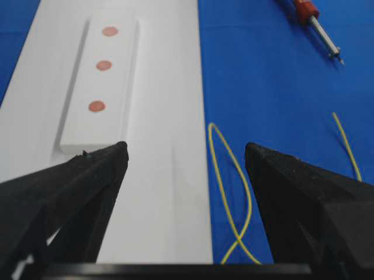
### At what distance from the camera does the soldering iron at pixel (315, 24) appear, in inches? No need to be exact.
18 inches

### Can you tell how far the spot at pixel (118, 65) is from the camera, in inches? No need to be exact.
16 inches

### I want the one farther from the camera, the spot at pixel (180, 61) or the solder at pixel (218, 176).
the spot at pixel (180, 61)

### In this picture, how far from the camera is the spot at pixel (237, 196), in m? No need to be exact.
0.34 meters

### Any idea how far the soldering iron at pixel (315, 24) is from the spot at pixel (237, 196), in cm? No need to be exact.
26 centimeters

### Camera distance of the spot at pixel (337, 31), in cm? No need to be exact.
48 centimeters

